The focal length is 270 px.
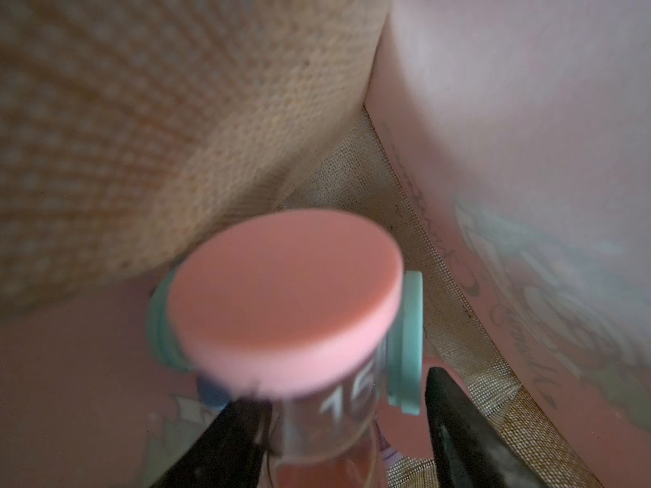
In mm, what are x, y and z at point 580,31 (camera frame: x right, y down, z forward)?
(49, -38, 47)

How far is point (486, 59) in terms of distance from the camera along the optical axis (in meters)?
0.059

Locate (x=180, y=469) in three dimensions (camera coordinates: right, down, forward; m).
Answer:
(-0.031, 0.045, 0.064)

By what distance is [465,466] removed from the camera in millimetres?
62

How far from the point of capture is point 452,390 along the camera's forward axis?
79mm

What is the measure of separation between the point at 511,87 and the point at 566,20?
0.53 inches

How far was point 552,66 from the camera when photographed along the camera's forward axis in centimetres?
5.2

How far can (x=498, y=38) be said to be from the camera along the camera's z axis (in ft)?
0.184

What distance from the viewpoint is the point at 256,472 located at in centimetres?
8.2

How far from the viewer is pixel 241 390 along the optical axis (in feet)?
0.235

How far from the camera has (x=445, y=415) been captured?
0.074 meters

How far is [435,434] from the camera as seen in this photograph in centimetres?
8.0

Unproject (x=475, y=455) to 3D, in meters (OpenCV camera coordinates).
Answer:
(0.033, 0.044, 0.059)
